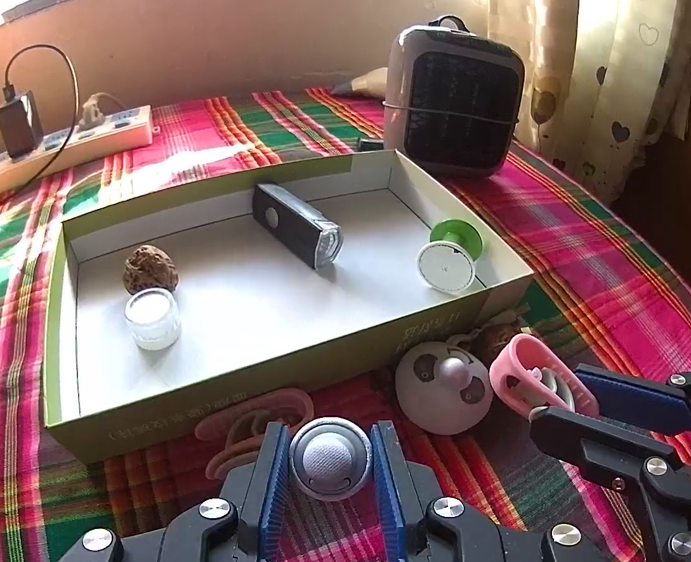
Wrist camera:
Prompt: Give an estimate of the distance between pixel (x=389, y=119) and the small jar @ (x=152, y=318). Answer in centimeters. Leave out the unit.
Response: 24.6

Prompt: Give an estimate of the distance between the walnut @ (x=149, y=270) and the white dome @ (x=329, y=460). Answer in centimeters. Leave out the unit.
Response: 14.1

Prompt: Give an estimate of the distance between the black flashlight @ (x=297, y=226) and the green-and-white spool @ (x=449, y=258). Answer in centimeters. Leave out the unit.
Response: 8.7

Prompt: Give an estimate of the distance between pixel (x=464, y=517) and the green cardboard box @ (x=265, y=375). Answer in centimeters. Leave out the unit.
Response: 9.5

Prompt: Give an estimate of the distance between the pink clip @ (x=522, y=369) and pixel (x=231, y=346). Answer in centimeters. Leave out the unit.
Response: 13.1

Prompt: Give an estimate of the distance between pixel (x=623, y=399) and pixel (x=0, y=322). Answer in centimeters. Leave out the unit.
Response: 32.8

